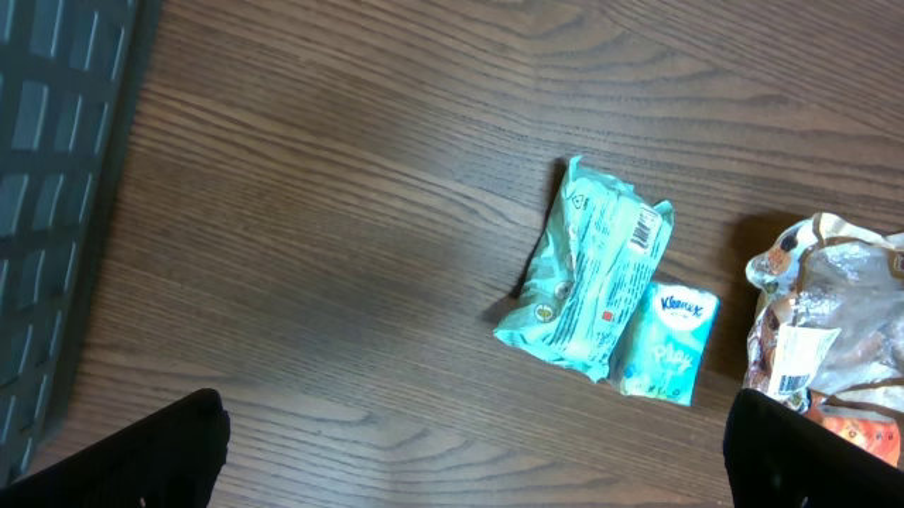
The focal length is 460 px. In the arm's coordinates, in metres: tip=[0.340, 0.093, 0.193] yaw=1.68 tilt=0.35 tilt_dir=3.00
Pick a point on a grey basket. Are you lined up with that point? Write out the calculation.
Grey basket: pixel (74, 41)
Going straight down, the gripper lands at: (424, 270)
Gap right in the image ≈ -0.147 m
Gap up in the image ≈ 0.110 m
Image right, in the arm's axes = (cos(yaw), sin(yaw)) = (cos(1.68), sin(1.68)) = (-0.109, 0.994)
Image up, in the arm's axes = (-sin(yaw), cos(yaw)) = (-0.994, -0.109)
Move = gap right · image right + gap up · image up = -0.147 · (-0.109, 0.994) + 0.110 · (-0.994, -0.109) = (-0.093, -0.158) m
New position = tip + move = (0.340, 0.093) + (-0.093, -0.158) = (0.247, -0.065) m
Length of the move = √((-0.093)² + (-0.158)²) = 0.183 m
Lined up (within 0.02 m)? 0.183 ≥ 0.02, so no
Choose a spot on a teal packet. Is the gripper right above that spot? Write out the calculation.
Teal packet: pixel (601, 247)
Going straight down, the gripper lands at: (424, 270)
Gap right in the image ≈ 0.104 m
Gap up in the image ≈ 0.019 m
Image right, in the arm's axes = (cos(yaw), sin(yaw)) = (cos(1.68), sin(1.68)) = (-0.109, 0.994)
Image up, in the arm's axes = (-sin(yaw), cos(yaw)) = (-0.994, -0.109)
Move = gap right · image right + gap up · image up = 0.104 · (-0.109, 0.994) + 0.019 · (-0.994, -0.109) = (-0.030, 0.101) m
New position = tip + move = (0.340, 0.093) + (-0.030, 0.101) = (0.310, 0.194) m
Length of the move = √((-0.030)² + 0.101²) = 0.105 m
Lined up (within 0.02 m)? 0.105 ≥ 0.02, so no
